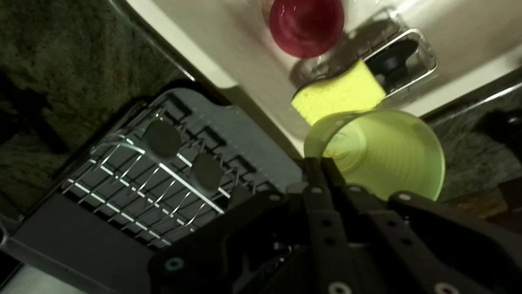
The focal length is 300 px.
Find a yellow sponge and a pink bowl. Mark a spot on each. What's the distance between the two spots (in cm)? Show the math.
Yellow sponge: at (350, 92), depth ≈ 42.1 cm
Pink bowl: at (307, 21), depth ≈ 51.6 cm
Difference in the image plane ≈ 14.9 cm
Depth difference = 51.6 - 42.1 = 9.5 cm
Straight-line distance = sqrt(difference in the image plane^2 + depth difference^2) = sqrt(14.9^2 + 9.5^2) = 17.7 cm
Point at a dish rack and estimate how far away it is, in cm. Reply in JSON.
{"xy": [131, 186], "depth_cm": 49.2}
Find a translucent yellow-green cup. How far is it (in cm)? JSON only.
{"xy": [381, 144], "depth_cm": 22.8}
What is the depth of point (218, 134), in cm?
40.8
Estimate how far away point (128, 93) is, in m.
0.42
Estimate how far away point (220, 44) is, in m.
0.44
